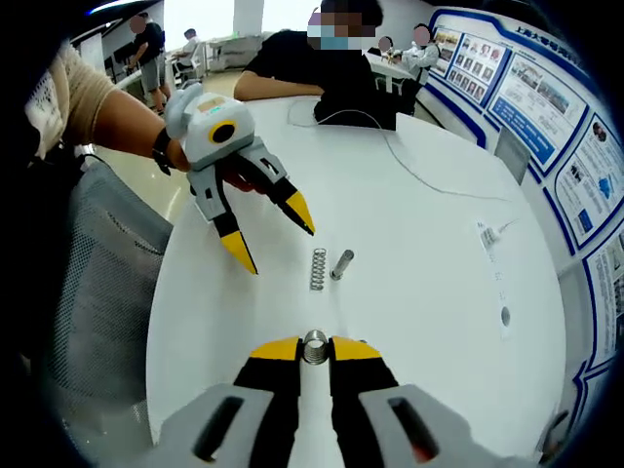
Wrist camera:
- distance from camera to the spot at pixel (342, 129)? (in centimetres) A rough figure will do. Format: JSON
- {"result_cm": 44}
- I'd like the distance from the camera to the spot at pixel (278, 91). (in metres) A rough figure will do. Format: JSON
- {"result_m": 0.50}
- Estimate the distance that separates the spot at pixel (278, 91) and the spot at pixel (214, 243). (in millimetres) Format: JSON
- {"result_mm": 518}
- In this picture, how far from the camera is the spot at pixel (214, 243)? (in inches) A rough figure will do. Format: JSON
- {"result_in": 10}
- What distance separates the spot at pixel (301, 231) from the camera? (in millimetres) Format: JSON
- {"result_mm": 282}
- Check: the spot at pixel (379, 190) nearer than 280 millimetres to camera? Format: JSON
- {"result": false}
